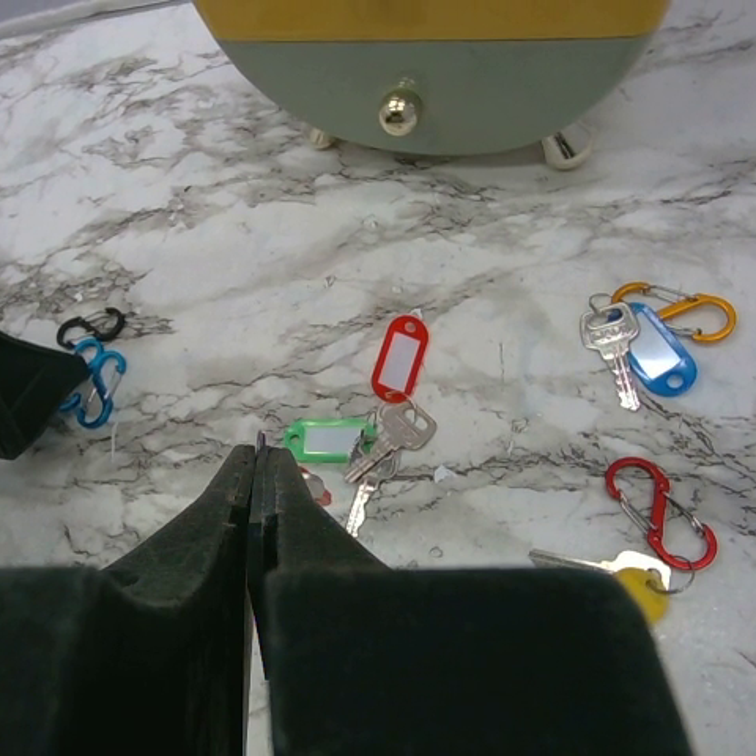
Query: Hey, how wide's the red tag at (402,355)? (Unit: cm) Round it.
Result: about 2 cm
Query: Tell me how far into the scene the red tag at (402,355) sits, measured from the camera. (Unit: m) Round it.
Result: about 0.32 m
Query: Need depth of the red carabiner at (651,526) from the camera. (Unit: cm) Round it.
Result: about 25 cm
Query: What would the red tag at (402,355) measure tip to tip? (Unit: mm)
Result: about 48 mm
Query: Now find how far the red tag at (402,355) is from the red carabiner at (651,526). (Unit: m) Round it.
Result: about 0.14 m
